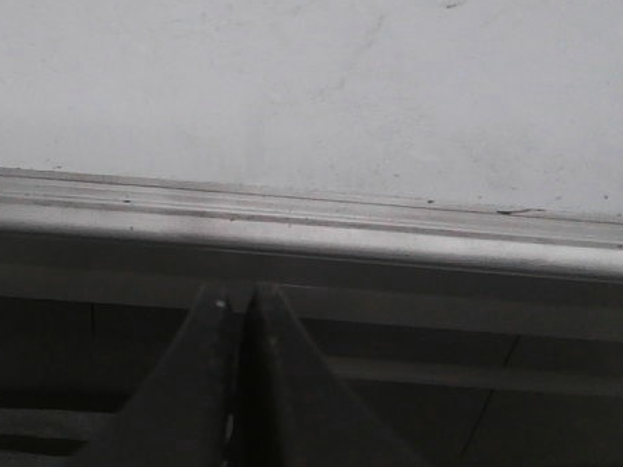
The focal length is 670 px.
Q: am I lined up on the ledge near (241, 229) to within 1.8 inches
Yes or no?
A: yes
Q: how much further forward from the gripper tips to the ledge near (241, 229)
Answer in inches. A rough figure will do.
A: 3
